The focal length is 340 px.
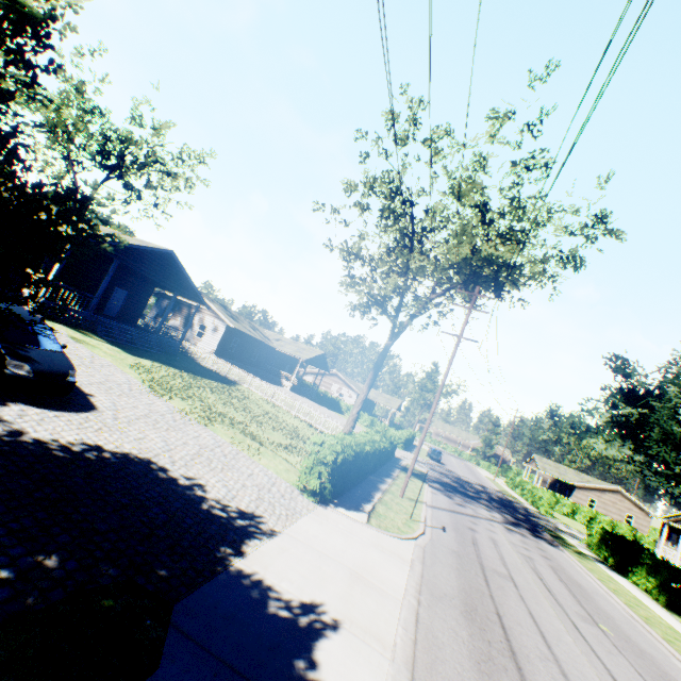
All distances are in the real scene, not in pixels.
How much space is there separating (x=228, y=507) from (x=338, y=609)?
11.8ft

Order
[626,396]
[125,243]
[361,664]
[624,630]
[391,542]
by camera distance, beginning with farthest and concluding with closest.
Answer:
[626,396]
[624,630]
[391,542]
[361,664]
[125,243]

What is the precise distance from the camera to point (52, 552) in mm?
4906

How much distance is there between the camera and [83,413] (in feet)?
31.1

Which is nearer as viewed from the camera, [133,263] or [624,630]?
[624,630]

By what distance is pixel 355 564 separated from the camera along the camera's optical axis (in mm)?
8461

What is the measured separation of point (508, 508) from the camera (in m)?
30.2

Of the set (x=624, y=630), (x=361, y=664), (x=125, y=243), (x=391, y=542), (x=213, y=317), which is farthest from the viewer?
(x=213, y=317)

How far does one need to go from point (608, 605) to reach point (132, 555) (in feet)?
60.0

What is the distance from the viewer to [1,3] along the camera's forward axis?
2.78 m

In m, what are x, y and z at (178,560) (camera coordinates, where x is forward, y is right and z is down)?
(5.98, -2.85, 3.86)

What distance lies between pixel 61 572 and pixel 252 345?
123 feet

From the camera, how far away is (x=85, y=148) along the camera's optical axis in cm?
3766

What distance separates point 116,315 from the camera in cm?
2625

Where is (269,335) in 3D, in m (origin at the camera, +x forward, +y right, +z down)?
(49.00, -10.18, -0.69)

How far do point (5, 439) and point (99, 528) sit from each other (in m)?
2.99

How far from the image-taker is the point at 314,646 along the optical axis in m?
5.30

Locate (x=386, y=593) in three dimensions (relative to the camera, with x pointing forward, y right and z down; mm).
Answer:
(7801, 1060, 5790)

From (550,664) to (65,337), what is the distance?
20.6 metres

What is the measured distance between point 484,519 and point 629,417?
10183 millimetres

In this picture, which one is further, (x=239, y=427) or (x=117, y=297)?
(x=117, y=297)

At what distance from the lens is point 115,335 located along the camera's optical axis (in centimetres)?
2028

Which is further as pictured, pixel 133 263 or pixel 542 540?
pixel 542 540
